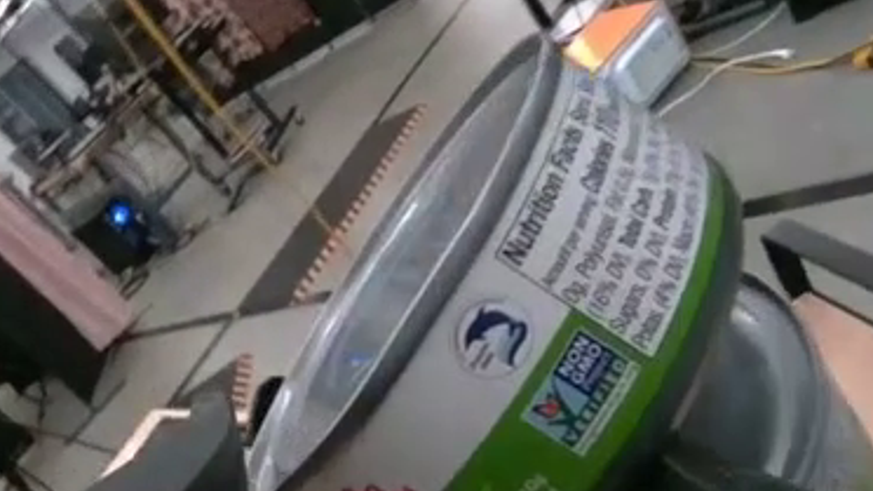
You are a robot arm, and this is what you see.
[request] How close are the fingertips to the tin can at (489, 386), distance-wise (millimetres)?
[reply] 28 mm
